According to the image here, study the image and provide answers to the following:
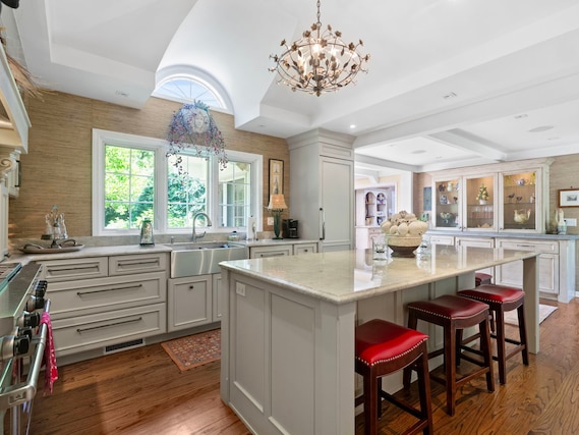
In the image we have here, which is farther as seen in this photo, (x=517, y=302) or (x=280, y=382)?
(x=517, y=302)

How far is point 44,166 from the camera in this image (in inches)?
112

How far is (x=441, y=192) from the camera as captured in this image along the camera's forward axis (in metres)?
6.51

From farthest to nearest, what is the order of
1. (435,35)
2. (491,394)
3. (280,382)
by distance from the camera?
(435,35) > (491,394) > (280,382)

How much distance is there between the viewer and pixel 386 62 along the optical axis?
2.84 metres

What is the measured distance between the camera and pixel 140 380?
7.39 ft

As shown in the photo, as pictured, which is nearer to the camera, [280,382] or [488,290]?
[280,382]

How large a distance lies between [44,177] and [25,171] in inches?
5.5

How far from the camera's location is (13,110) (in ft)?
5.48

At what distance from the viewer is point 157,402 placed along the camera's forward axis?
1994mm

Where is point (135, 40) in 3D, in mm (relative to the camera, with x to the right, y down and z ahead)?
(-1310, -1507, 2561)

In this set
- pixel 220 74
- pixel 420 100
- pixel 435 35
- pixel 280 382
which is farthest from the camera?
pixel 220 74

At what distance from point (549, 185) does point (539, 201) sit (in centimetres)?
40

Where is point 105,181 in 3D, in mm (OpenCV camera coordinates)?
(-2000, -386, 3257)

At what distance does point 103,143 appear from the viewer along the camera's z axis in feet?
10.5

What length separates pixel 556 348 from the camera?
283 cm

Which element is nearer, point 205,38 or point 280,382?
point 280,382

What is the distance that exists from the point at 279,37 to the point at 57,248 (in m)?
2.74

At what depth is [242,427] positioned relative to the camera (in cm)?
177

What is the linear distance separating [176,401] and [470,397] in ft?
6.45

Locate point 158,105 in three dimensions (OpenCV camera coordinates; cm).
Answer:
(-153, -130, 351)

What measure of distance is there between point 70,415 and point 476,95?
160 inches

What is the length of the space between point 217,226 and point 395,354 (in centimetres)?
302
